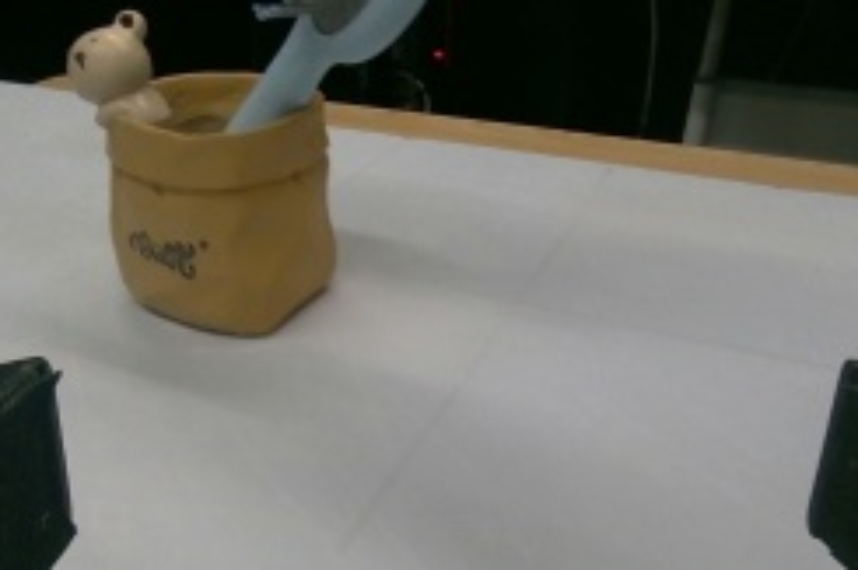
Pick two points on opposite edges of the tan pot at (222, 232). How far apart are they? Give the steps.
Actual size ≈ 7.6 cm
Edge pixels: (112, 209), (322, 200)
Size in pixels = √((322 - 112)² + (209 - 200)²) = 210 px
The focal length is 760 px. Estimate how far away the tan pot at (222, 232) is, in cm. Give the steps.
Depth = focal length × actual size / size in pixels = 760 × 7.6 / 210 = 27.5 cm
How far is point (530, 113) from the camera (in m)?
1.741
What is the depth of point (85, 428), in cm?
24.3
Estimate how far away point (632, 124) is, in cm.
162.7
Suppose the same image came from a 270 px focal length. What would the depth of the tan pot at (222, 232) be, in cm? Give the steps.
Depth = focal length × actual size / size in pixels = 270 × 7.6 / 210 = 9.8 cm
